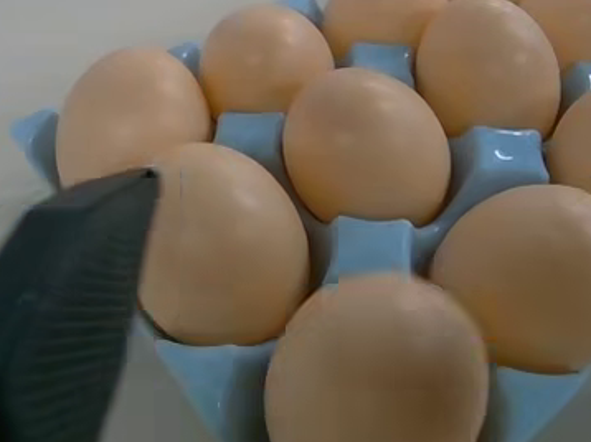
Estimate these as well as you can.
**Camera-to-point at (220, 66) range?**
16.9 centimeters.

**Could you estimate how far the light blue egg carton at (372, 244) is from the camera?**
13.8 centimeters.

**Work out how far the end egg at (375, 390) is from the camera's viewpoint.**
10.7 centimeters.

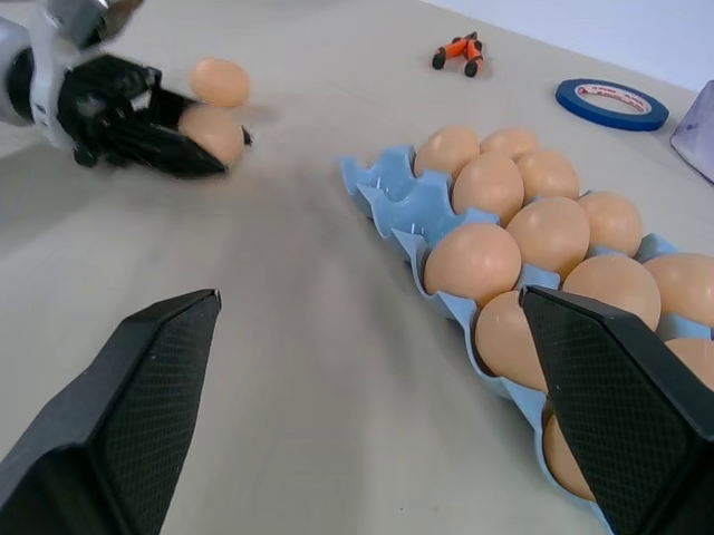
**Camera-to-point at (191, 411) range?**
8.3 centimeters.

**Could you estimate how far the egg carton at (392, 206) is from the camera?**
26.4 centimeters.

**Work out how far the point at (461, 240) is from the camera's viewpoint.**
21.1 centimeters.

